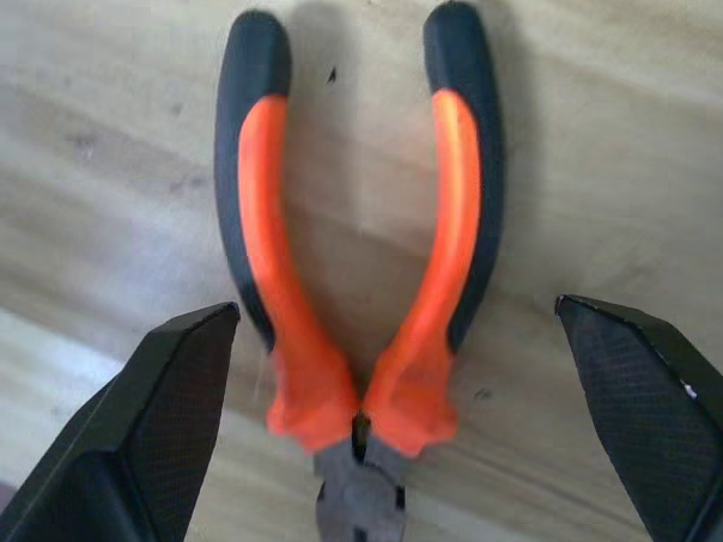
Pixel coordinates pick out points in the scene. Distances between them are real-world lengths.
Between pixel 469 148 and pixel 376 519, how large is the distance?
8.8 cm

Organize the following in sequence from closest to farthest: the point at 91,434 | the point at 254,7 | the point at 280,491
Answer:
the point at 91,434, the point at 254,7, the point at 280,491

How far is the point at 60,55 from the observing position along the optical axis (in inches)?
4.24

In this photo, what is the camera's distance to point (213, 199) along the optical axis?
0.113 meters

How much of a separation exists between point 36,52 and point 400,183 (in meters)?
0.092

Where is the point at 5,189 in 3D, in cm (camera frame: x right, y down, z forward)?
(-9.2, -2.1, 11.9)

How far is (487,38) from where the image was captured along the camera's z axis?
0.100 metres

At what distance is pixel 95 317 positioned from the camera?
4.87 inches

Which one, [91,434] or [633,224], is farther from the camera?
[633,224]

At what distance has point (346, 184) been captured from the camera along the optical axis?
0.358 ft

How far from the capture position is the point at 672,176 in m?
0.102

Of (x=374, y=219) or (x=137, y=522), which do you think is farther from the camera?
(x=374, y=219)

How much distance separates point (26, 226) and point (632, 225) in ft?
0.489

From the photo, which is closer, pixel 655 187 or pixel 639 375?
pixel 639 375

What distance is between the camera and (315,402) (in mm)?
105

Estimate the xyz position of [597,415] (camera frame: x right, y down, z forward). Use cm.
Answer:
(4.5, 2.7, 8.9)

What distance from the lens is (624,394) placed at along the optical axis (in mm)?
80

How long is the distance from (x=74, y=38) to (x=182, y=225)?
4.8cm

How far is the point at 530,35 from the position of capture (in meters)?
0.099

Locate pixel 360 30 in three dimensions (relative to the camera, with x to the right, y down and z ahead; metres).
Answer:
(0.000, -0.052, 0.102)

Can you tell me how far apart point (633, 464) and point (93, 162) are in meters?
0.132

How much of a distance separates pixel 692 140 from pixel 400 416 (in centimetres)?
8.7

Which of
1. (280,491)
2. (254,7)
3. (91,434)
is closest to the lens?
(91,434)
